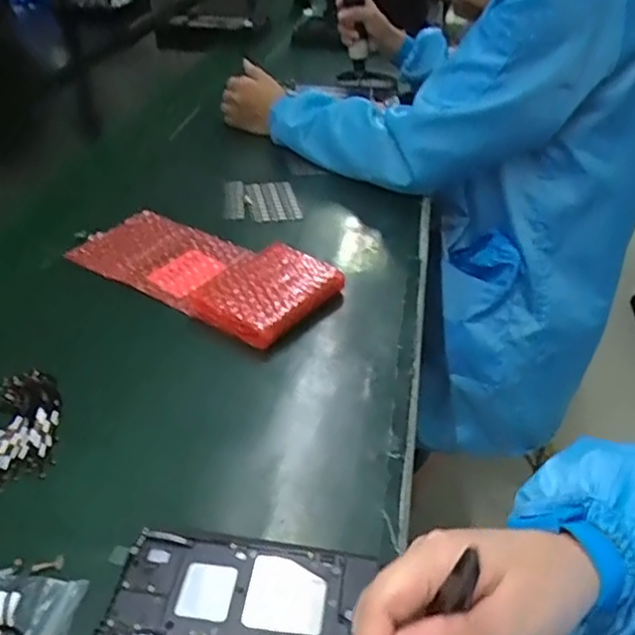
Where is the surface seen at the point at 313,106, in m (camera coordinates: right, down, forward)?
(-0.006, -0.285, 0.837)

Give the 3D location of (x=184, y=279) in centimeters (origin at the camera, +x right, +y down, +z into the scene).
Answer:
(-13.6, -3.9, 63.1)

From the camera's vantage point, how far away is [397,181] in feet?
2.587

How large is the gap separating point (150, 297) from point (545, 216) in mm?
513

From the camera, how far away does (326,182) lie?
814mm

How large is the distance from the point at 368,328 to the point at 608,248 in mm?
422

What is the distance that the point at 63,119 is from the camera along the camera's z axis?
5.567 feet

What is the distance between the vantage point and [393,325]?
1.938ft

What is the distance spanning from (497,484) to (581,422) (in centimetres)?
65.1

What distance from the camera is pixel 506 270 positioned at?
833 millimetres

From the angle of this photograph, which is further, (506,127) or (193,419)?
(506,127)

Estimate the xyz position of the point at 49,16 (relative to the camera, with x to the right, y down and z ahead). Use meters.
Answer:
(-0.725, -0.814, 1.675)

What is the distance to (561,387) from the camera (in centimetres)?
92.6

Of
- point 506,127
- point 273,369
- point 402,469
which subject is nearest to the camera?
point 402,469

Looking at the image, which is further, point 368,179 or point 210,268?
point 368,179

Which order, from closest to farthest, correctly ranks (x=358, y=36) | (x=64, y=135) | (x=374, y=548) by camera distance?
(x=374, y=548), (x=358, y=36), (x=64, y=135)

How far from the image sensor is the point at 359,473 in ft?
1.445

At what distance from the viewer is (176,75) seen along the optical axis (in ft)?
4.728

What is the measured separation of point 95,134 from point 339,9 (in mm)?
1021

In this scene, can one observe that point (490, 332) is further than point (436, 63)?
No

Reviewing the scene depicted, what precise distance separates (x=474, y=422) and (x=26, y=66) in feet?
4.614

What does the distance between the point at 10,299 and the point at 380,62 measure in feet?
2.568

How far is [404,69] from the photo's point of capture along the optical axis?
111.4 centimetres
